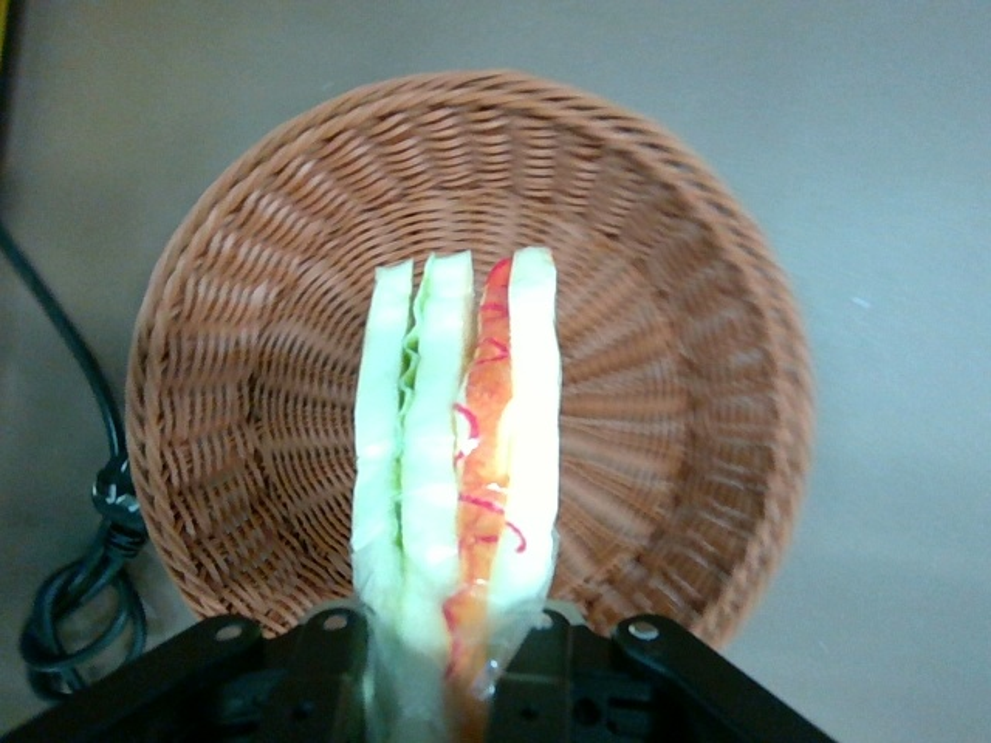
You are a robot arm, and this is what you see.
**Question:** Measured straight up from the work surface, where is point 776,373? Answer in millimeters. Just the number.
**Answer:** 56

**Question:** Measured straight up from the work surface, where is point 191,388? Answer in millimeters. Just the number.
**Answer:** 38

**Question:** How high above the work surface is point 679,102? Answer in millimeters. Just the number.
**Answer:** 0

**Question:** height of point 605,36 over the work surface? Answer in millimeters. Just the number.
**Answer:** 0

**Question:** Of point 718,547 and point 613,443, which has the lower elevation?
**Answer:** point 613,443

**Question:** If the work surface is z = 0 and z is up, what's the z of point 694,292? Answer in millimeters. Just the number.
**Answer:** 31

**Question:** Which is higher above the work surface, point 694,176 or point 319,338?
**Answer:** point 694,176

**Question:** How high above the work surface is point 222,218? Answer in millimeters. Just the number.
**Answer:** 56

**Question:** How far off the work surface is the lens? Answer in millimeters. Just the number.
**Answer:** 305

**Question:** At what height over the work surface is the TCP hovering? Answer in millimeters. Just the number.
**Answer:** 148

